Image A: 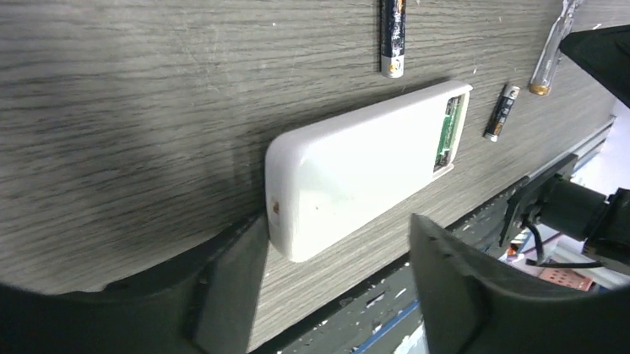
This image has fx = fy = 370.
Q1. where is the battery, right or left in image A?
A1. right

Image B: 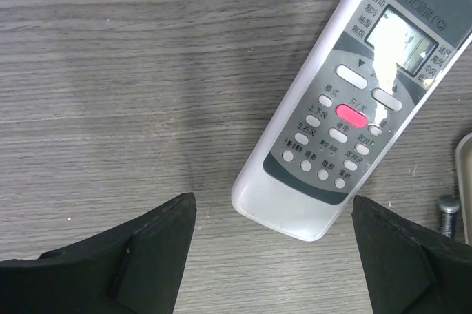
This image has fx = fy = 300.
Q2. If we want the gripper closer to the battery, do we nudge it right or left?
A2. right

